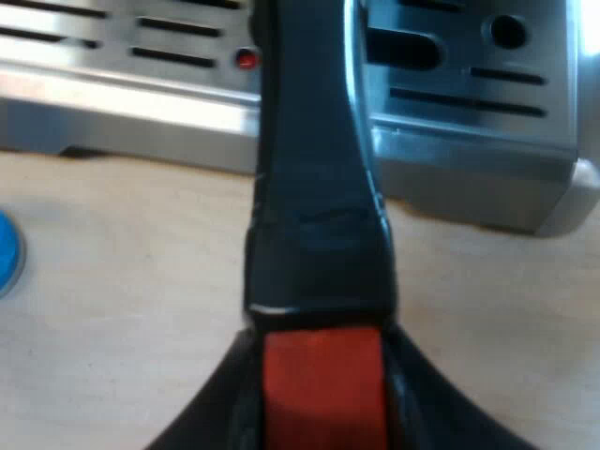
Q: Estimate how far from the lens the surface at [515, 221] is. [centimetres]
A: roughly 26.5 centimetres
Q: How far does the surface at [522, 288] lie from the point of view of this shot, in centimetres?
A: roughly 27.9 centimetres
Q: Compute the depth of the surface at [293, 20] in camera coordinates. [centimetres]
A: roughly 11.0 centimetres
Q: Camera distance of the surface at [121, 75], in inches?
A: roughly 9.5 inches
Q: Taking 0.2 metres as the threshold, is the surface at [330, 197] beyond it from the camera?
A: no
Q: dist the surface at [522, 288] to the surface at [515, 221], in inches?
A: roughly 1.4 inches
